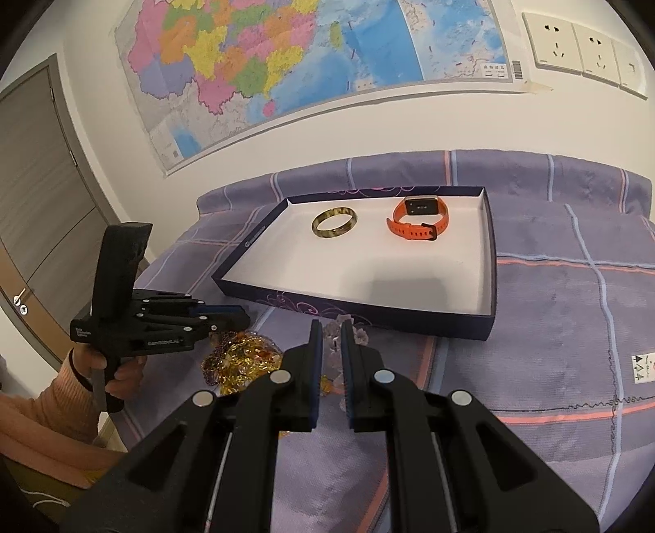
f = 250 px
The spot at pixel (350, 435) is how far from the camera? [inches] 5.5 in
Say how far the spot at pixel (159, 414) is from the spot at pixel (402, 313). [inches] 10.4 in
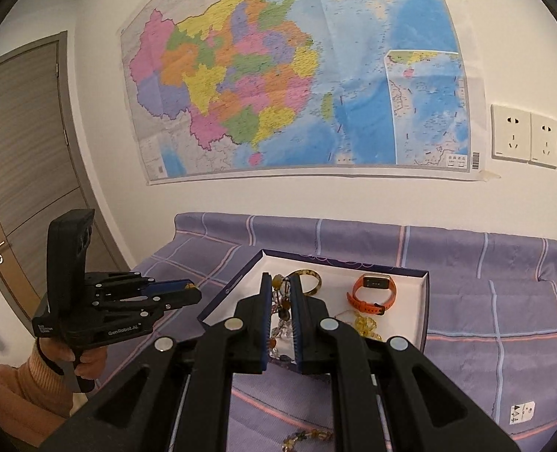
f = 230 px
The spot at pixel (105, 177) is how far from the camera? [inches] 39.5 in
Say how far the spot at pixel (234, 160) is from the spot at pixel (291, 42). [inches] 11.3 in
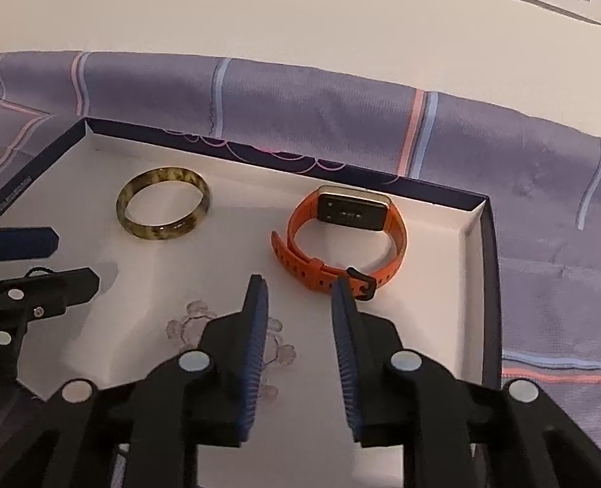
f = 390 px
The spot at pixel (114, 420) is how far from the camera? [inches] 2.7 in
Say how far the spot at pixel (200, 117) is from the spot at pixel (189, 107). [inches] 0.5 in
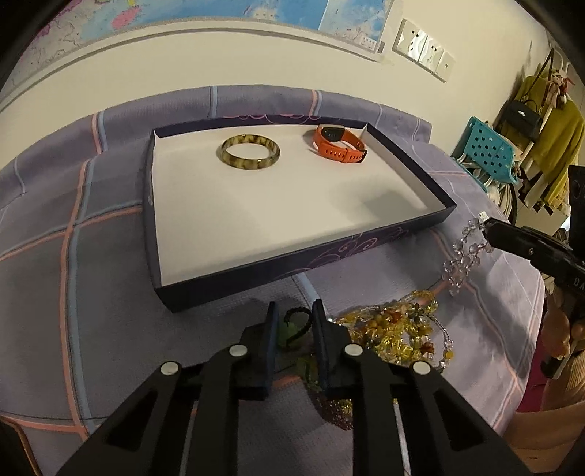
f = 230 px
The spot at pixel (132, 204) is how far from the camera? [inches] 5.9 in
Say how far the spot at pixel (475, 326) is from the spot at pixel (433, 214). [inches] 4.7 in
